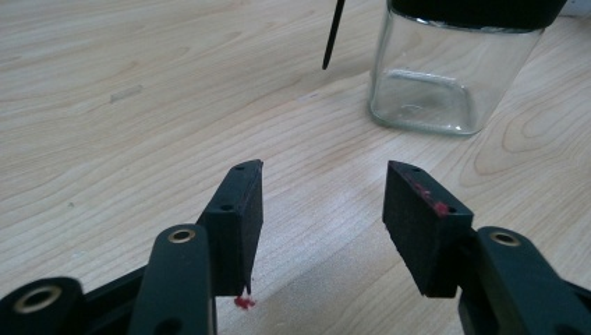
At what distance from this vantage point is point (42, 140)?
0.588 ft

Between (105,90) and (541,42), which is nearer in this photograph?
(105,90)

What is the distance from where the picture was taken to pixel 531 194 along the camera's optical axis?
157 mm

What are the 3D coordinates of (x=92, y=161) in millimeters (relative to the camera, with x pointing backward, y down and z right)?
(-169, -4, -114)

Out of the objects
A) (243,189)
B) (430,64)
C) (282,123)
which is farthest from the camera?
(282,123)

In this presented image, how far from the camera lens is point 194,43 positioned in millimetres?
259

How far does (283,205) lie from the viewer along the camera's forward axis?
151mm

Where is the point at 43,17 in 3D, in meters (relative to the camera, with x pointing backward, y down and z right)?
(-0.288, -0.144, -0.241)

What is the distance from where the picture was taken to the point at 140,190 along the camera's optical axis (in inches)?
6.14

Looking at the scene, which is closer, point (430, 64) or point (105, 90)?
point (430, 64)

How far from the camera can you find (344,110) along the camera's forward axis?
0.659 ft

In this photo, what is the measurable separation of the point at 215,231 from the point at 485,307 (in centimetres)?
6.0

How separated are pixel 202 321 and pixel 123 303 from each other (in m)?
0.027

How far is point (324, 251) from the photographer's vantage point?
0.442ft

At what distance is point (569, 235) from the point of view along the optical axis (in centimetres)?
14.2

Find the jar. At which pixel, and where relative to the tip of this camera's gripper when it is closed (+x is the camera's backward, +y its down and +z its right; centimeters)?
(453,70), offset (-4.0, -5.7, 7.1)

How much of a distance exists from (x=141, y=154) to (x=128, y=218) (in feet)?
0.141

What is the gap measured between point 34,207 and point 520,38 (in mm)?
244
